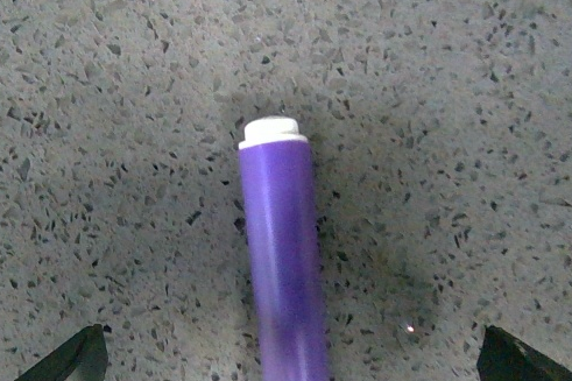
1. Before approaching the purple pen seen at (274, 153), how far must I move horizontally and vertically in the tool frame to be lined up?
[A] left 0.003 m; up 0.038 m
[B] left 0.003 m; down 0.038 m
[A]
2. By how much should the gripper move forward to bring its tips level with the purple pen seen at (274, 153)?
0.017 m
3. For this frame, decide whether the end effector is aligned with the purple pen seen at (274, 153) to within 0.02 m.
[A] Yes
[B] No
[B]
